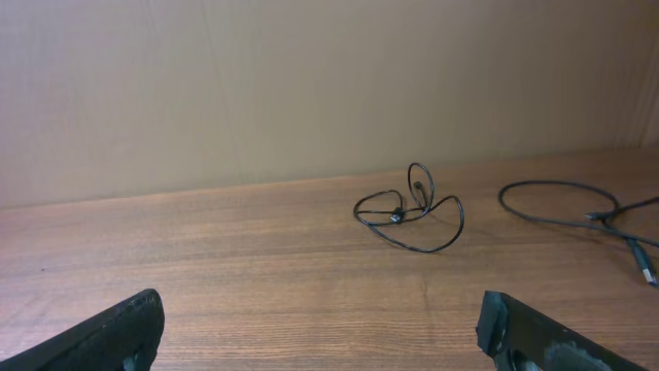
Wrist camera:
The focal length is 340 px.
Operator: which is nearer, pixel column 143, row 166 or pixel column 288, row 261
A. pixel column 143, row 166
B. pixel column 288, row 261
Robot: B
Operator: So how far away from us is pixel column 261, row 78 in this picture?
A. 121.7 cm
B. 255.6 cm
C. 57.9 cm
D. 27.6 cm
Robot: C
Operator: Work out how far pixel column 591, row 323 is from the camera's viewpoint.
A. 28.6 cm
B. 45.7 cm
Robot: A
